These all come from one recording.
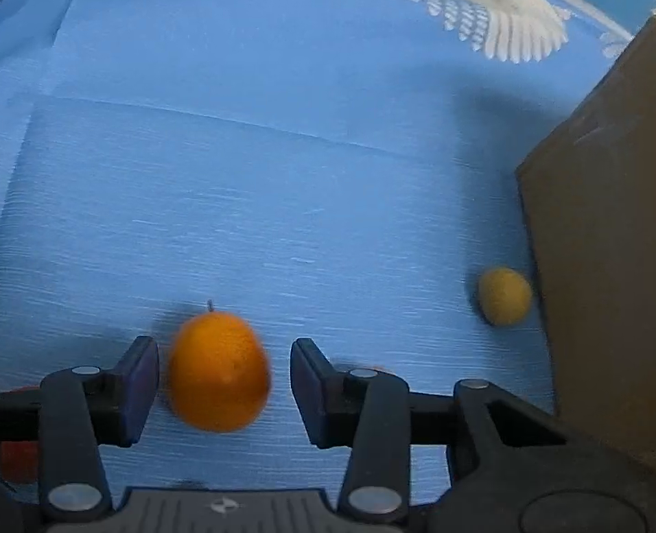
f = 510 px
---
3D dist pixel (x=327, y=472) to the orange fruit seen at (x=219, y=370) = 0.066 m.
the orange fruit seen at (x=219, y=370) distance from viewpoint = 0.154 m.
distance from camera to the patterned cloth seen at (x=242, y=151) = 0.231 m.
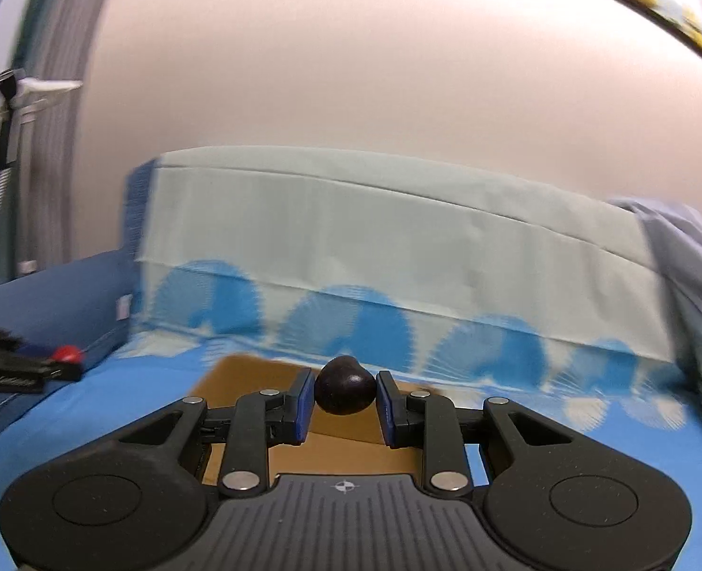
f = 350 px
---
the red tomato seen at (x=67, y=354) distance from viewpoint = 0.245 m.
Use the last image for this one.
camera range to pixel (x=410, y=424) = 0.093 m.
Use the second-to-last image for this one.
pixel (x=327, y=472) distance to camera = 0.186 m.
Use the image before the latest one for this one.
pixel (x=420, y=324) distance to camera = 0.230 m.
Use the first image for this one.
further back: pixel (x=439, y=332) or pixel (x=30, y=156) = Pixel (x=439, y=332).
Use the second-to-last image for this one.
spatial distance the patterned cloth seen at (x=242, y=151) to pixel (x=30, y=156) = 0.098 m.
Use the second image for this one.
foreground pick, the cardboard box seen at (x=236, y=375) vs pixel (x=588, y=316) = The cardboard box seen at (x=236, y=375).
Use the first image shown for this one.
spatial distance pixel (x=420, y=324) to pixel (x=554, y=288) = 0.084 m.
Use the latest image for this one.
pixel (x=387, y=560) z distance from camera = 0.038 m.
